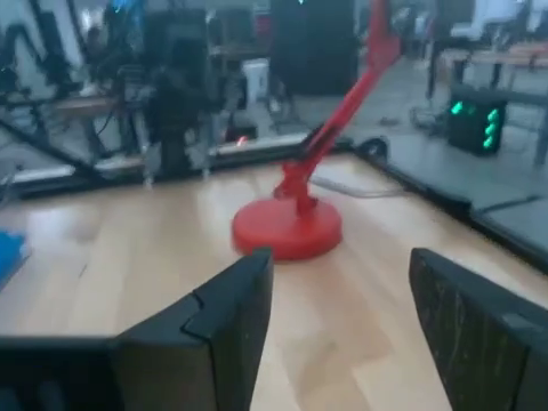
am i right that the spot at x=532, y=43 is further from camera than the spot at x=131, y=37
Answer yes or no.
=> yes
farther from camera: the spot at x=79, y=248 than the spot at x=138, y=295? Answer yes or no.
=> yes
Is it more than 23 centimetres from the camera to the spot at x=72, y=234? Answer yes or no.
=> yes
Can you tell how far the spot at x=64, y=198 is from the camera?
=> Around 67.2 centimetres.
